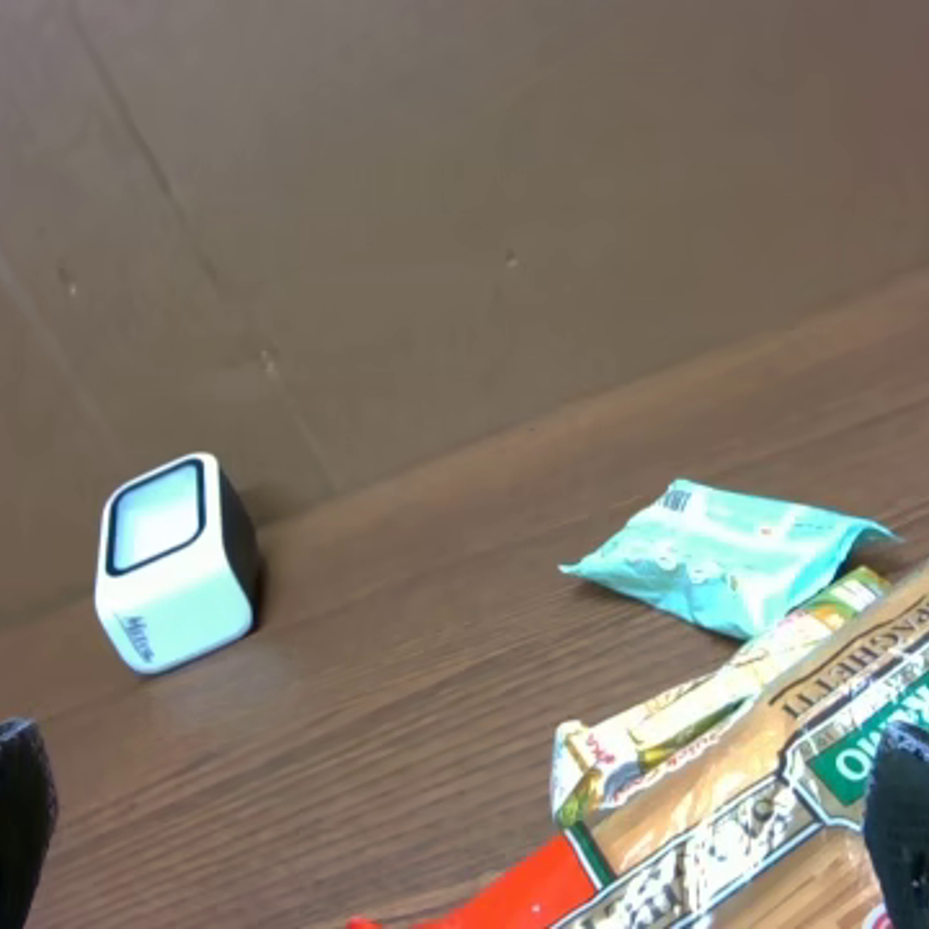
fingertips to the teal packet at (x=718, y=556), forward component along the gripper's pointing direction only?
Estimated 25.0 cm.
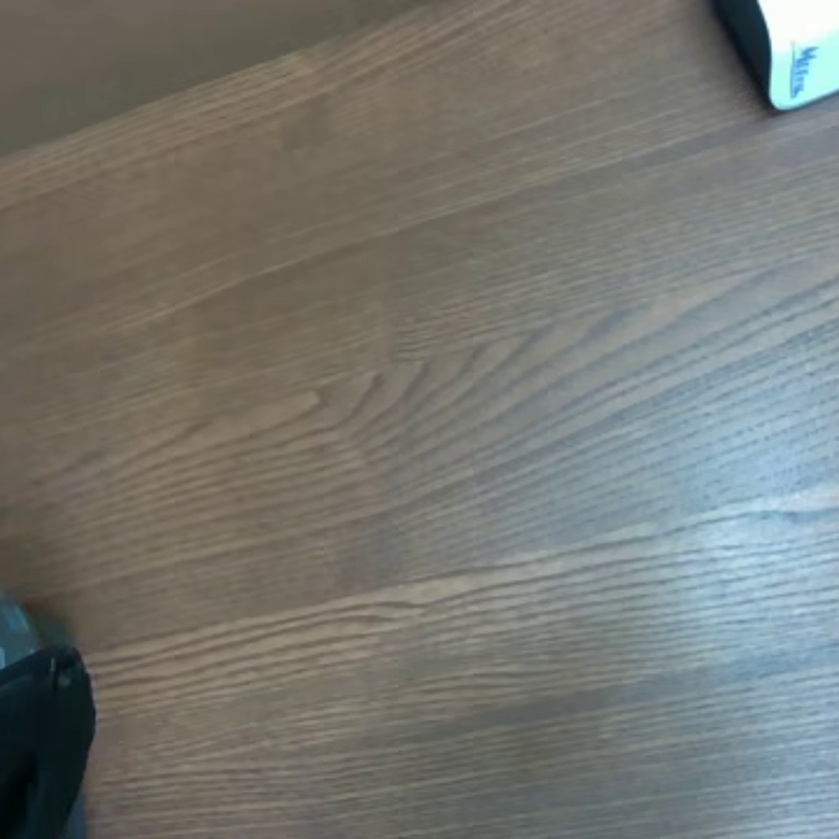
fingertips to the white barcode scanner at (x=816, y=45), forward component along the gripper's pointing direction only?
Estimated 36.7 cm.
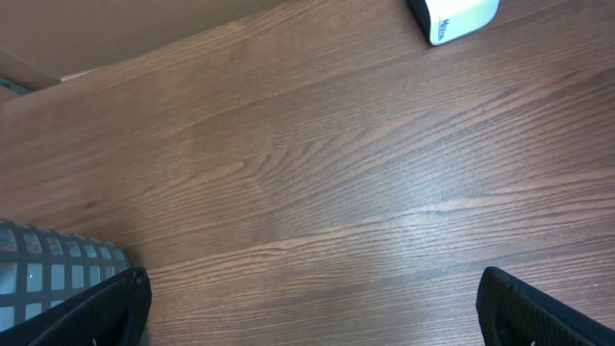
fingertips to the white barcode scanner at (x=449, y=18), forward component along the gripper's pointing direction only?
Estimated 36.6 cm.
